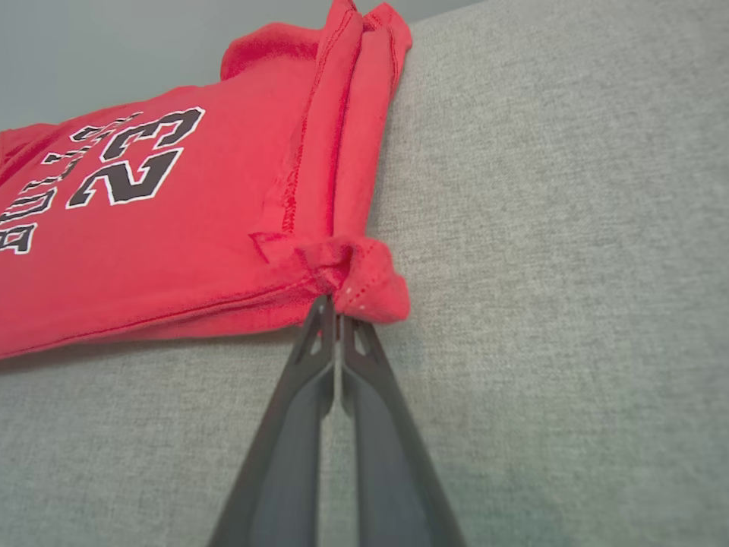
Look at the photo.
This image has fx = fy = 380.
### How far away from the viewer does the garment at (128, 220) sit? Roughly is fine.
About 182 mm.

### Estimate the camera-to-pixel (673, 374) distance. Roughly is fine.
About 105 mm.

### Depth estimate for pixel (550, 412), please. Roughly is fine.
About 108 mm.

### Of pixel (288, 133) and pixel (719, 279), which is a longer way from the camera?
Pixel (288, 133).

